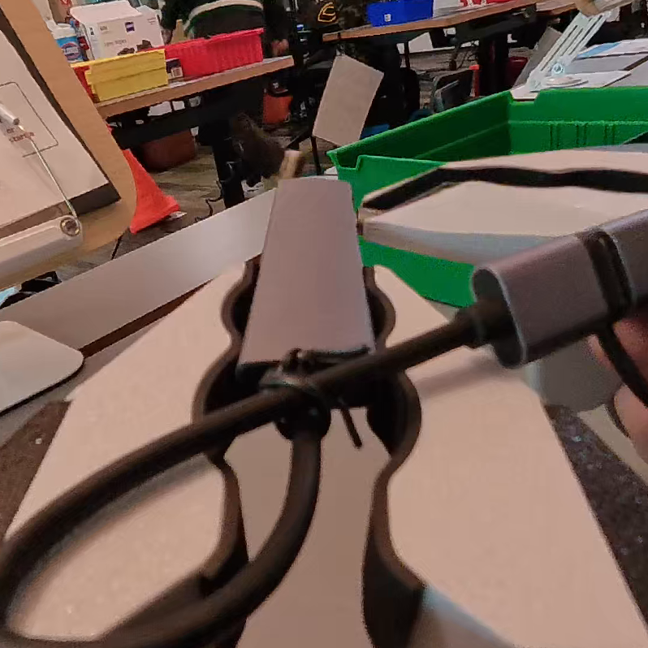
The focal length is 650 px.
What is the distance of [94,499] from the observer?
0.253ft

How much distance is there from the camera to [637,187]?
0.580 feet

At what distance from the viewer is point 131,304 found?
0.545 meters

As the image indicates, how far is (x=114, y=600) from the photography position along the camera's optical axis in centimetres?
6.7

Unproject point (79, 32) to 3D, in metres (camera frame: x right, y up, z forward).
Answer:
(-0.893, 1.052, 2.381)

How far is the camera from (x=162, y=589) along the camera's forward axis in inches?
2.67

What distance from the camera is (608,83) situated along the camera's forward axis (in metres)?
1.150

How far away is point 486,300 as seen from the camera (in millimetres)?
104

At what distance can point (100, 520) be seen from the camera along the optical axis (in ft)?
0.249

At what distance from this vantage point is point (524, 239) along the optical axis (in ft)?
0.486
